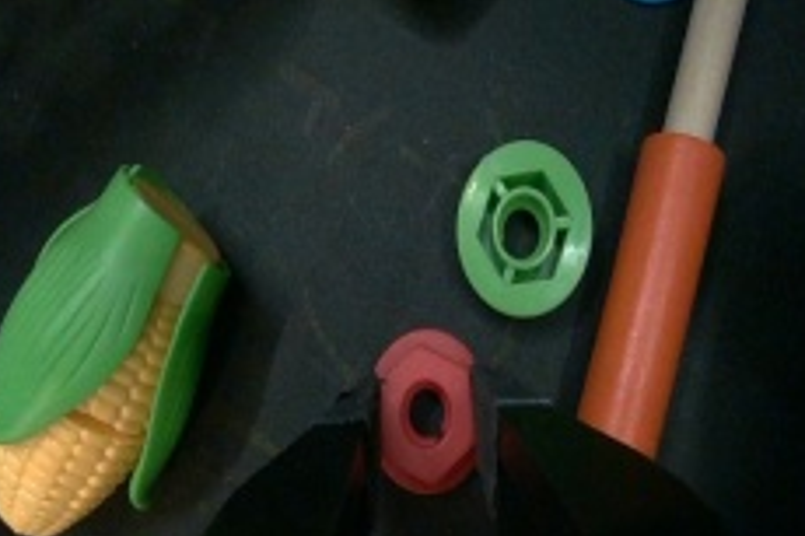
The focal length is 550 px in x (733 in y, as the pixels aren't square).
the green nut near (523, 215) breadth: 3.1 centimeters
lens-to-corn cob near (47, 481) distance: 13.0 centimeters
